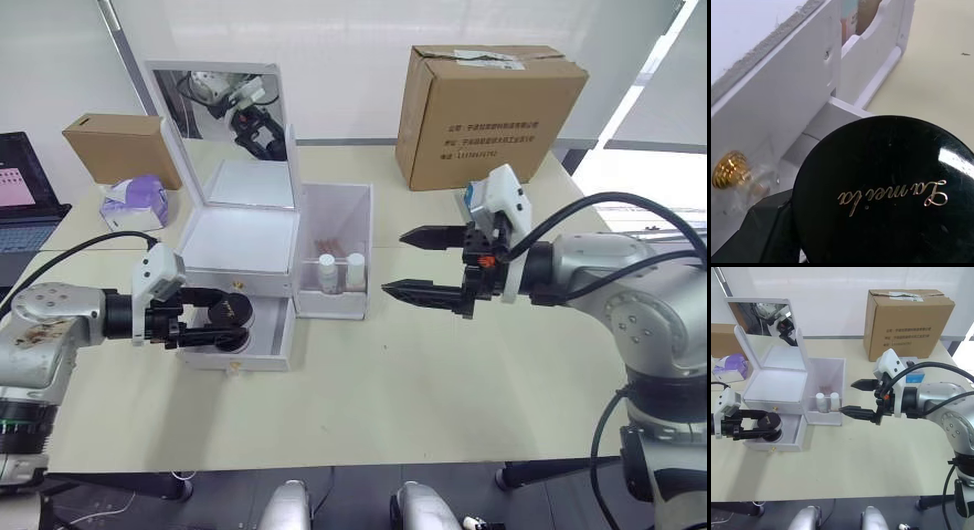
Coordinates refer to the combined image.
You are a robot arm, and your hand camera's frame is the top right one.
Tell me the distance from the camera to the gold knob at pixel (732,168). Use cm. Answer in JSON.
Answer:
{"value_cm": 11}
